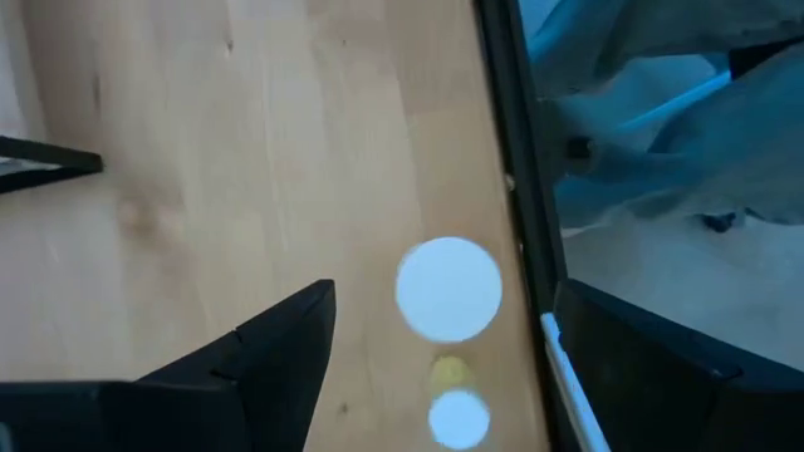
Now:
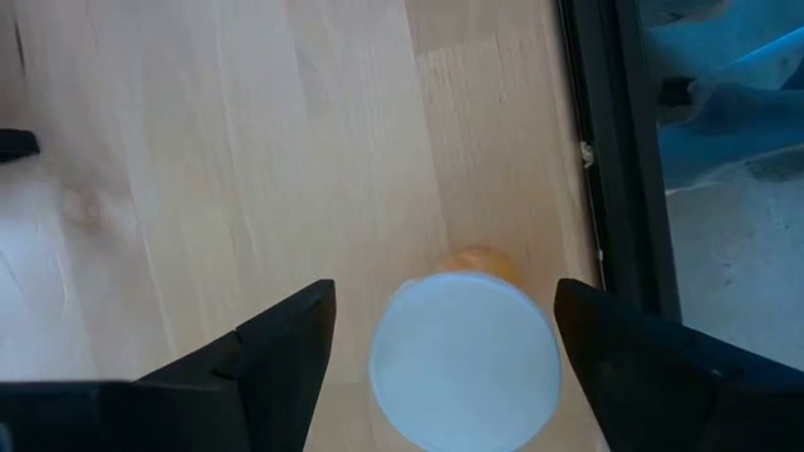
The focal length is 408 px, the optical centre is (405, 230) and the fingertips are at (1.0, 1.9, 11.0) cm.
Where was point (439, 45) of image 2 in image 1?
[420, 111]
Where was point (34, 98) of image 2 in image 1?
[106, 130]
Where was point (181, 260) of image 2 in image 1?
[221, 258]
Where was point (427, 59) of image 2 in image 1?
[413, 119]
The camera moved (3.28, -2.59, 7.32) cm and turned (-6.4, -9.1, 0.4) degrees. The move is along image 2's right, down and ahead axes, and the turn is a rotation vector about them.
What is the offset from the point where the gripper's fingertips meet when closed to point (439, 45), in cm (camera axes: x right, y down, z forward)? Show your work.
Match in image 1: (420, 111)
Lens distortion: small
Without the rotation = (420, 111) rotated by (6.4, 9.1, -0.4) degrees = (487, 56)
Parallax in x = 487 - 439 = 48 px
Pixels from centre = 487 - 405 = 82 px
Depth = (focal length * move right - pixels from centre * move ahead) / parallax = (408 * 3.28 - 82 * 7.32) / 48 = (1338.24 - 600.24) / 48 = 738 / 48 = 15.4 cm
Right of the camera = (x - centre x) * depth / focal length = (439 - 405) * 15.4 / 408 = 1.3 cm
Down from the camera = (y - centre y) * depth / focal length = (45 - 230) * 15.4 / 408 = -7.0 cm
Offset = (right, down, depth) - fingertips = (1.3, -7.0, 15.4) - (1.0, 1.9, 11.0) = (0.3, -8.9, 4.4) cm
Between the fingers? no
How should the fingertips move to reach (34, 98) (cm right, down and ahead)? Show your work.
Match in image 1: (106, 130)
Lens distortion: small
Without the rotation = (106, 130) rotated by (6.4, 9.1, -0.4) degrees = (188, 94)
Parallax in x = 188 - 34 = 154 px
Pixels from centre = 188 - 405 = -217 px
Depth = (focal length * move right - pixels from centre * move ahead) / parallax = (408 * 3.28 - (-217) * 7.32) / 154 = (1338.24 - (-1588.44)) / 154 = 2926.68 / 154 = 19.0 cm
Right of the camera ≈ -17.5 cm
Down from the camera ≈ -6.2 cm
Offset = (right, down, depth) - fingertips = (-17.5, -6.2, 19.0) - (1.0, 1.9, 11.0) = (-18.5, -8.1, 8.0) cm
Between the fingers? no
